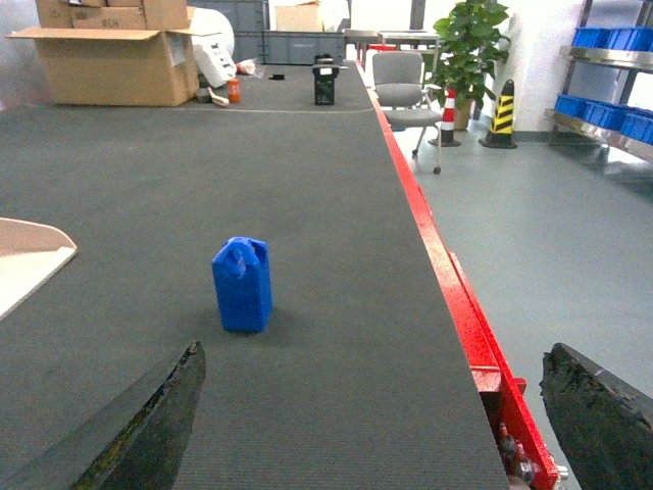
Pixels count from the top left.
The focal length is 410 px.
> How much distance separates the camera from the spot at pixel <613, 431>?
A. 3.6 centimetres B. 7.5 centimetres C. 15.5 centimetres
B
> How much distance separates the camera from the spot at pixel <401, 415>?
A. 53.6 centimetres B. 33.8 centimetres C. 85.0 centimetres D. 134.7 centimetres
B
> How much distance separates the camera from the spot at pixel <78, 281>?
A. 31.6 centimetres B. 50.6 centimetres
B
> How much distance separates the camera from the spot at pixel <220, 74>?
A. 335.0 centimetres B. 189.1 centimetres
B
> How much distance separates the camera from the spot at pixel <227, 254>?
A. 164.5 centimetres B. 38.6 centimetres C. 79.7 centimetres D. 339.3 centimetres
B
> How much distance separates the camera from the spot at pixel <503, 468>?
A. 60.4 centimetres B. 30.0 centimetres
B
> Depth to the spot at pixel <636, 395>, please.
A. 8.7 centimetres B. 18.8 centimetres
A
